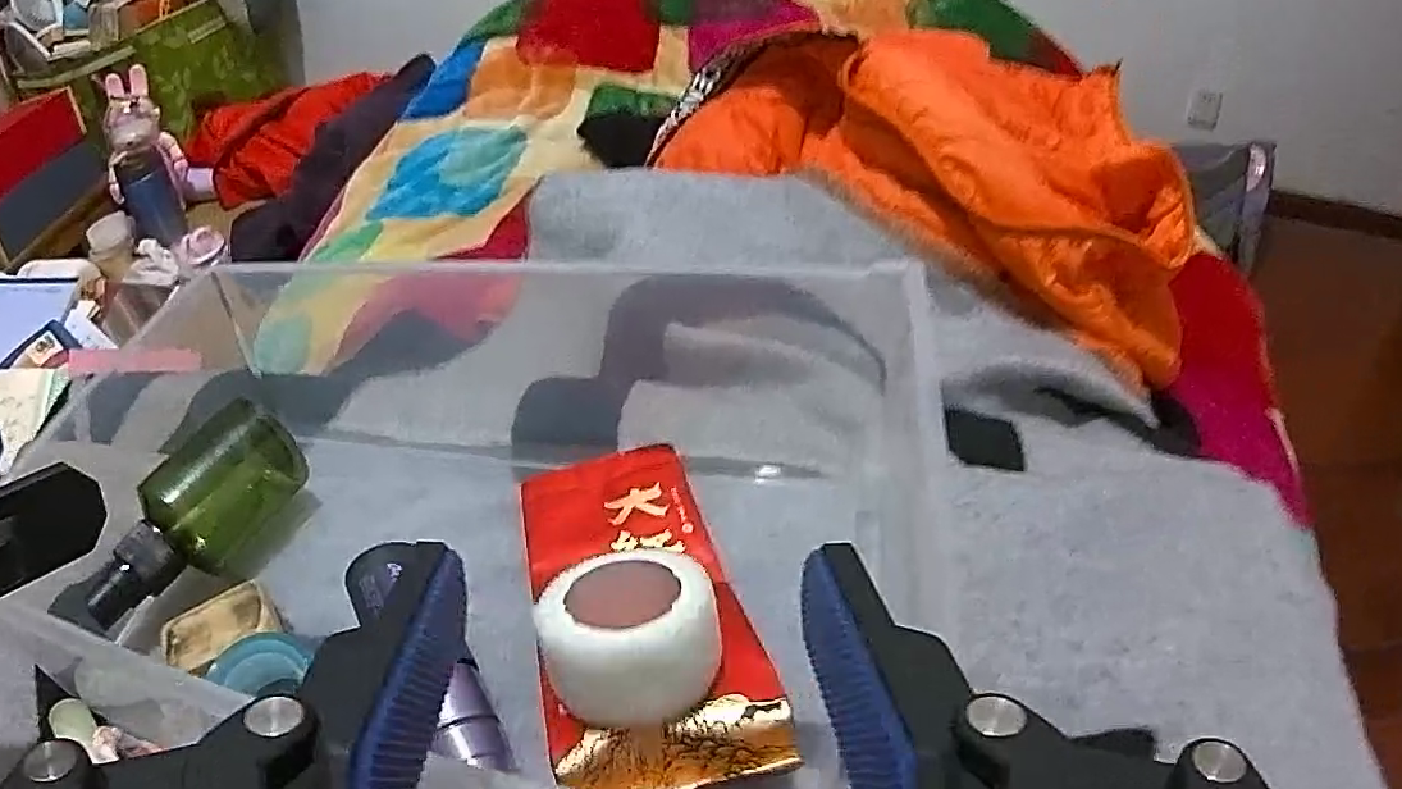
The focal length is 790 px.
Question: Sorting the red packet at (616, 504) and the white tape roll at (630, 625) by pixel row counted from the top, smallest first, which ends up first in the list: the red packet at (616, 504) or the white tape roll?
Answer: The red packet

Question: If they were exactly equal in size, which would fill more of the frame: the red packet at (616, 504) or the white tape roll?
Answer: The white tape roll

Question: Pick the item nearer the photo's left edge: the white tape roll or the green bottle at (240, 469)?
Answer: The green bottle

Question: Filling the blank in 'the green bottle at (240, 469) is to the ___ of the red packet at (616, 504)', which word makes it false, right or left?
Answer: Right

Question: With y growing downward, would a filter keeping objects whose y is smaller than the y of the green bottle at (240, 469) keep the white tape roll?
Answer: No

